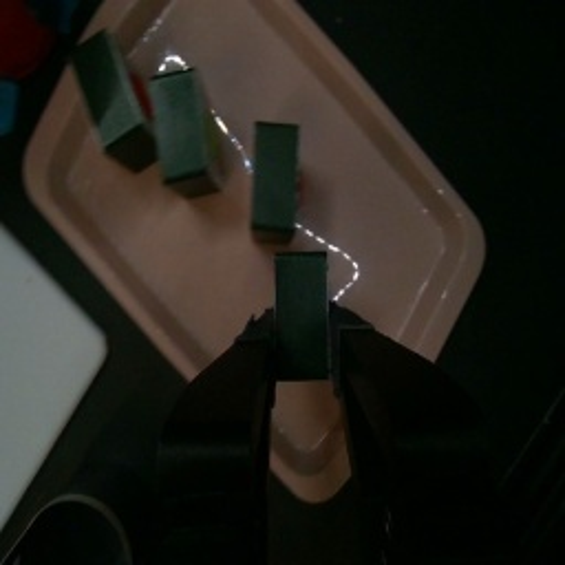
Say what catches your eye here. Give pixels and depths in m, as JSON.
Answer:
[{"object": "pink tray", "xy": [409, 221], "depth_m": 0.186}]

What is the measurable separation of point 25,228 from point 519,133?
0.872 ft

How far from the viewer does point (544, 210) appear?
188 millimetres

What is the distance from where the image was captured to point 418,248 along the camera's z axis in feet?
0.612

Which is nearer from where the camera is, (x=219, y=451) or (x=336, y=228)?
(x=219, y=451)

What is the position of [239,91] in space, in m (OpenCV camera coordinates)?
(-0.024, -0.076, 0.181)

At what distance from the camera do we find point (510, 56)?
7.26 inches

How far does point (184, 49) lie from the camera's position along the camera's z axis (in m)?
0.179

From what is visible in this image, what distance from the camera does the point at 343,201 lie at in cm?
18.4

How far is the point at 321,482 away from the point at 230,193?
4.70 inches

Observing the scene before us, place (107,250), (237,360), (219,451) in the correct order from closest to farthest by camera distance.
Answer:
1. (219,451)
2. (237,360)
3. (107,250)

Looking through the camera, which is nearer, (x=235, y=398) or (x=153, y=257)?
(x=235, y=398)

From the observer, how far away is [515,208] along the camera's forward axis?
18.7cm

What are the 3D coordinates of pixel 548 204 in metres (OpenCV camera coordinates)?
(0.145, -0.033, 0.188)

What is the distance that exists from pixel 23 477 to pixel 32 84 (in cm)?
15.4

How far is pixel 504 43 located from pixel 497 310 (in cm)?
10.8

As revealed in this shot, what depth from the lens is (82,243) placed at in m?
0.170

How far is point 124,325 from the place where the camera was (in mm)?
181
